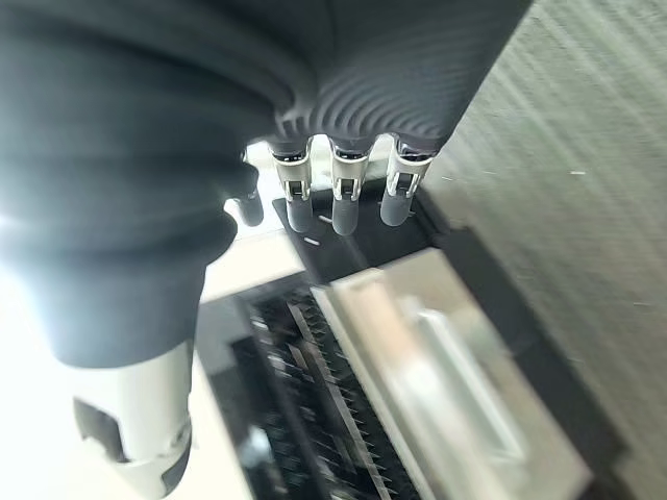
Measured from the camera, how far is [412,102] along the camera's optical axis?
7.6 centimetres

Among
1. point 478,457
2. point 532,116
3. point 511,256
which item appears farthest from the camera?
point 511,256

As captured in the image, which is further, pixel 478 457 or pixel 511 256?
pixel 511 256

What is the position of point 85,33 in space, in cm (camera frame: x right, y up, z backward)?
(-2.9, 2.9, -4.0)

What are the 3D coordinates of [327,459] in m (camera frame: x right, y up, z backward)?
(0.018, -0.337, -0.576)

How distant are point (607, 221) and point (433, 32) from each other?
0.707m

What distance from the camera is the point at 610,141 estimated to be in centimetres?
54.1

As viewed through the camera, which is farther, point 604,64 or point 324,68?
point 604,64

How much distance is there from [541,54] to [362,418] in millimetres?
745

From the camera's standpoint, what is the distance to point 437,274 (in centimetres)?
42.8

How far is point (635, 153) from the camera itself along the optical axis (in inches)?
20.37

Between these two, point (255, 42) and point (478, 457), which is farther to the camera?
point (478, 457)

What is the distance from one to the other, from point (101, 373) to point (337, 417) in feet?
1.993

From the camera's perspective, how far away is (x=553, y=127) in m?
0.602

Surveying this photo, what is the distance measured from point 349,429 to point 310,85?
0.650 metres

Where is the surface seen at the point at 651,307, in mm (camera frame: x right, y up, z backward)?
(563, -68, -548)

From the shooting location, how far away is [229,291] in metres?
0.622

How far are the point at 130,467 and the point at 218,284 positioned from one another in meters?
0.549

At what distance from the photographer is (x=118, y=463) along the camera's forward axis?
0.087 meters

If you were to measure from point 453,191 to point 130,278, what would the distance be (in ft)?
2.778

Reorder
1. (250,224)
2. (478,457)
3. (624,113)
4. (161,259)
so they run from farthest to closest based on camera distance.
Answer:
(624,113)
(478,457)
(250,224)
(161,259)

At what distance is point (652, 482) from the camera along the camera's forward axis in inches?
23.71

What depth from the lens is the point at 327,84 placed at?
0.220 feet
